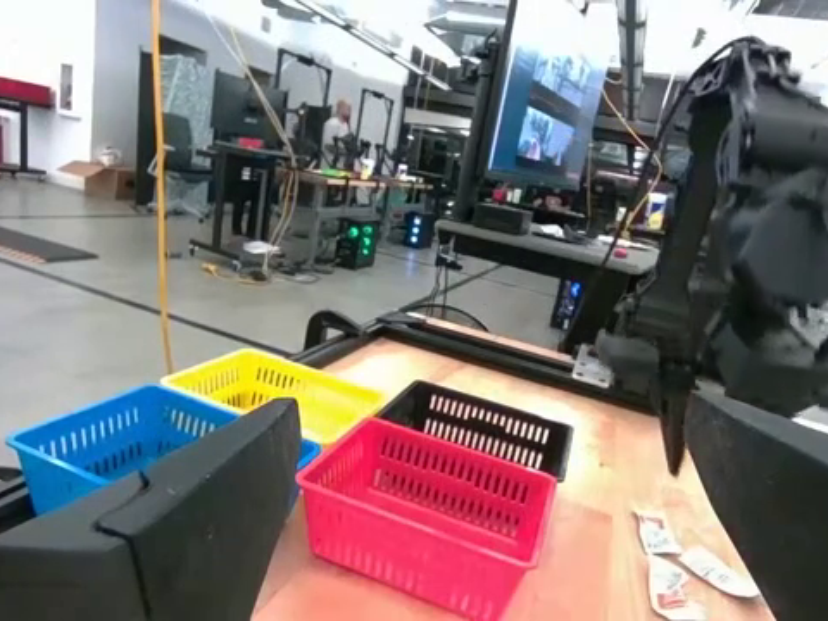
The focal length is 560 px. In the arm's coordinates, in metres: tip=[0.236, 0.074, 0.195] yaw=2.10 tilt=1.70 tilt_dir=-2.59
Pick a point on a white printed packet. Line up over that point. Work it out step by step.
White printed packet: at (699, 559)
Going straight down, the gripper lands: below the image
Offset right in the image ≈ 0.234 m
Offset up in the image ≈ 0.277 m
Image right, in the arm's axes = (cos(yaw), sin(yaw)) = (cos(2.10), sin(2.10)) = (-0.505, 0.863)
Image up, in the arm's axes = (-sin(yaw), cos(yaw)) = (-0.863, -0.505)
Move = offset right * image right + offset up * image up = 0.234 * (-0.505, 0.863) + 0.277 * (-0.863, -0.505) = (-0.357, 0.062) m
Goal = tip + move = (0.236, 0.074) + (-0.357, 0.062) = (-0.121, 0.136) m
Distance to move = sqrt((-0.357)^2 + 0.062^2) = 0.362 m
Lined up before the move (within 0.02 m)? 0.362 >= 0.02, so no
